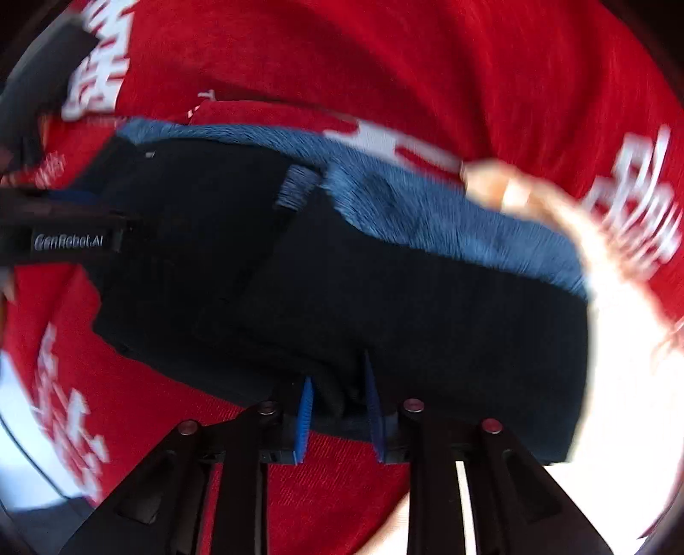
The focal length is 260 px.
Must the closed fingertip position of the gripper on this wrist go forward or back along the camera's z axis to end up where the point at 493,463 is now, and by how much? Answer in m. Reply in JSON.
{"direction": "back", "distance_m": 0.082}

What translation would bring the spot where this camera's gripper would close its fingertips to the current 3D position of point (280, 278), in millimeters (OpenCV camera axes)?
(-30, -42, 8)

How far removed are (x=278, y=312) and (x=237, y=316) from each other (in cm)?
2.2

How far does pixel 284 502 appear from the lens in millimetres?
127

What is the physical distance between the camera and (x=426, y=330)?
0.129m

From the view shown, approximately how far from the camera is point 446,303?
0.134 meters

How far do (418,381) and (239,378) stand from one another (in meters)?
0.087

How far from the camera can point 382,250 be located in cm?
14.5

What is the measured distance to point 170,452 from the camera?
5.1cm

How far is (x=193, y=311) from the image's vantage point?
13.1 centimetres

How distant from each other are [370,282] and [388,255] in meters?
0.020

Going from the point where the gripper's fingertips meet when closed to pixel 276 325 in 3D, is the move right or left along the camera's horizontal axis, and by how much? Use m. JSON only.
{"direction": "left", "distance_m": 0.030}

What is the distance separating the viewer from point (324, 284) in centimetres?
13.6

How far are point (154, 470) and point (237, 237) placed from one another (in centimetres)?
13.1

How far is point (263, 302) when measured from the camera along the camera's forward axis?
13.2 centimetres

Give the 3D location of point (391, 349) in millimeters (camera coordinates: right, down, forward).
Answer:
(27, 30, 125)

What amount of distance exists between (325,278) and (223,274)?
58 mm

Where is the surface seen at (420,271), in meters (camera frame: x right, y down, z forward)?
(0.046, -0.010, 0.140)

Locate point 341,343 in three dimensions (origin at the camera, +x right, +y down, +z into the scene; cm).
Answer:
(0.3, 2.6, 12.5)

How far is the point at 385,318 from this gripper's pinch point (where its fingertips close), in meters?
0.033

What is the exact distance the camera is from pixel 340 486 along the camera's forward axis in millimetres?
132
